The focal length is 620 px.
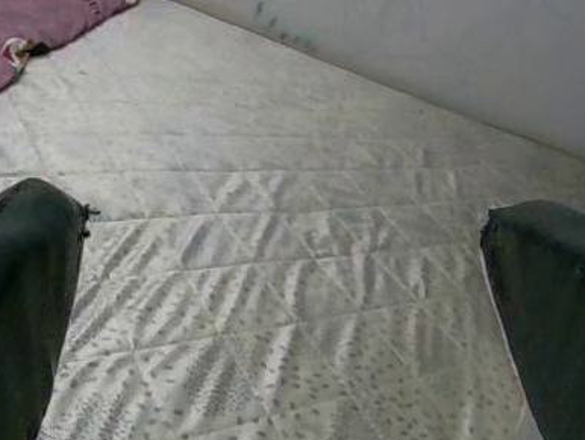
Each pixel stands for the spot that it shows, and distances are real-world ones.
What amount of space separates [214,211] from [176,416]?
1.006 ft

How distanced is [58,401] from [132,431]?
66 millimetres

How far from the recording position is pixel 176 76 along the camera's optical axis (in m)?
1.04

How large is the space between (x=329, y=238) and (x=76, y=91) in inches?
17.18

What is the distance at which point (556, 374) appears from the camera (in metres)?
0.09

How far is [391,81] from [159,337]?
3.072 feet

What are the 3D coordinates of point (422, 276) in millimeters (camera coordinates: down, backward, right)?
(72, -822, 164)

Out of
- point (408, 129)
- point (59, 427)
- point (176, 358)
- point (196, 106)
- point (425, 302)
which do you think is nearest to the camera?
point (59, 427)

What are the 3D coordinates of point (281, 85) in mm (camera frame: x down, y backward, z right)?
(-253, -1160, -23)

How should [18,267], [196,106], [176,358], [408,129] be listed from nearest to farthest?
[18,267], [176,358], [196,106], [408,129]

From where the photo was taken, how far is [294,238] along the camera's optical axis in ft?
2.60

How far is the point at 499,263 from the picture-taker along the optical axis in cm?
10.4

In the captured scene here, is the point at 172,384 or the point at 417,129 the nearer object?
the point at 172,384

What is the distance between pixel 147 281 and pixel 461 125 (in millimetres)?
851

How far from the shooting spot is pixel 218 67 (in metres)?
1.14

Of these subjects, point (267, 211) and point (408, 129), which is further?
point (408, 129)

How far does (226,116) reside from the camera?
0.99 meters

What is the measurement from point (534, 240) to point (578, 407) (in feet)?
0.07

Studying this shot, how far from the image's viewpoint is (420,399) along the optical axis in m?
0.65

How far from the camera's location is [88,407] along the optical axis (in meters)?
0.51

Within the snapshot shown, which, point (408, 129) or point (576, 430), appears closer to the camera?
point (576, 430)

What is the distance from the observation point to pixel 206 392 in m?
0.56

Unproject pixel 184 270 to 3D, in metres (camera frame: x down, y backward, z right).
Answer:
(0.055, -0.674, -0.120)
